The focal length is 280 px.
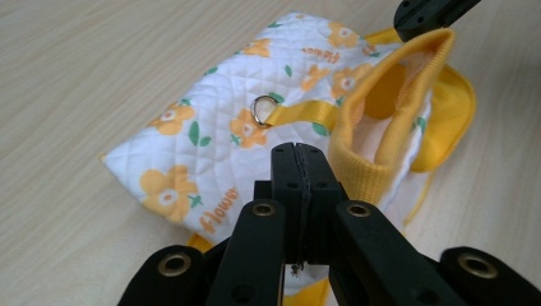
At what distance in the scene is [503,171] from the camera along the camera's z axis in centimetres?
20.2

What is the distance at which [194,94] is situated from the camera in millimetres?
170

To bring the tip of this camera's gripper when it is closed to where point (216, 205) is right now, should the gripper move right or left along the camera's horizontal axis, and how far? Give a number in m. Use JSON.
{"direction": "left", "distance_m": 0.039}

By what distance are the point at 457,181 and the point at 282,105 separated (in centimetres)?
13.5

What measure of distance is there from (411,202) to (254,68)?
139 mm

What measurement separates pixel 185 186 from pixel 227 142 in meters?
0.037

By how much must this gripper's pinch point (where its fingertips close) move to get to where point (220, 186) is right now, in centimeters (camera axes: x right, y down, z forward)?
(-3.8, 1.1, 4.3)

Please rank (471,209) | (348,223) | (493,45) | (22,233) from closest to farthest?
(348,223)
(22,233)
(471,209)
(493,45)

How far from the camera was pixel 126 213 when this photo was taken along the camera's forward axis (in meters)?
0.172

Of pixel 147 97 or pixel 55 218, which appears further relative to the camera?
pixel 147 97

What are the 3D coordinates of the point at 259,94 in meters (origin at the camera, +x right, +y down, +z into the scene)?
(-0.008, -0.040, 0.190)

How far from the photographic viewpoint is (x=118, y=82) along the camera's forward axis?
222mm

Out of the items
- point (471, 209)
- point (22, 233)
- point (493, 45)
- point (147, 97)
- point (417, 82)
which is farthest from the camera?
point (493, 45)

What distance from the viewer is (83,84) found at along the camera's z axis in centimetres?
21.9

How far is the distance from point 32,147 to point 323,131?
7.77 inches

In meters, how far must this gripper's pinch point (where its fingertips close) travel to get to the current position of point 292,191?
0.034

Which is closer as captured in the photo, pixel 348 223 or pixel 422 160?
pixel 348 223

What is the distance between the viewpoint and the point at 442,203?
185 millimetres

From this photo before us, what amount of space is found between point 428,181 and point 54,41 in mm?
326

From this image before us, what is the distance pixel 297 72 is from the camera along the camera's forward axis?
0.669 ft

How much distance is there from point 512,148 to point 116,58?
12.98 inches

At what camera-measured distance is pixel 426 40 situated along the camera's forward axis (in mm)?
125

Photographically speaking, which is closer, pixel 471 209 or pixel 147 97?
pixel 471 209

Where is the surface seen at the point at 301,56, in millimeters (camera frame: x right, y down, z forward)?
(23, -73, 208)

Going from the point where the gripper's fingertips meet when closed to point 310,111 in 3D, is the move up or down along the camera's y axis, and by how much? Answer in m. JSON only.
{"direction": "up", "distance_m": 0.035}

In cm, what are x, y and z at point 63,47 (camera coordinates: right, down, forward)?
(-18.0, -9.2, 23.8)

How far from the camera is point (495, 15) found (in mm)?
305
